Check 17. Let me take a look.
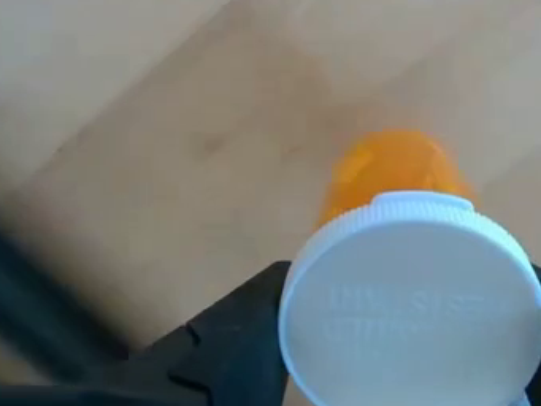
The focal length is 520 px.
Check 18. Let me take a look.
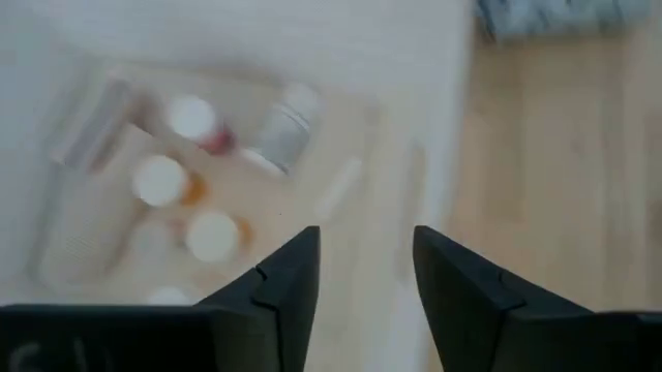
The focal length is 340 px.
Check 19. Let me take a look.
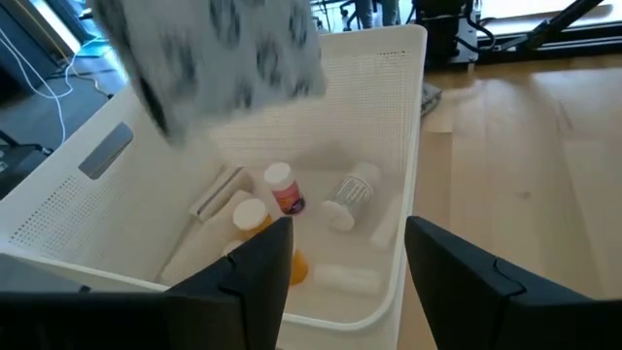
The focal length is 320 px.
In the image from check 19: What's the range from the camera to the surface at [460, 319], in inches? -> 2.7 in
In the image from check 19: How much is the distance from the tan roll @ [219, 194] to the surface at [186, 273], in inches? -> 4.7 in
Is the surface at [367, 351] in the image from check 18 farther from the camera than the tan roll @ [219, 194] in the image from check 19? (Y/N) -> N
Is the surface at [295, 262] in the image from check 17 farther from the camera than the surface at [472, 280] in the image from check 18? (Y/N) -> Y
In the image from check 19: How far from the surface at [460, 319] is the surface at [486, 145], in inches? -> 18.8 in
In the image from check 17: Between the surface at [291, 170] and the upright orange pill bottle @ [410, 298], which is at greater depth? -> The surface at [291, 170]
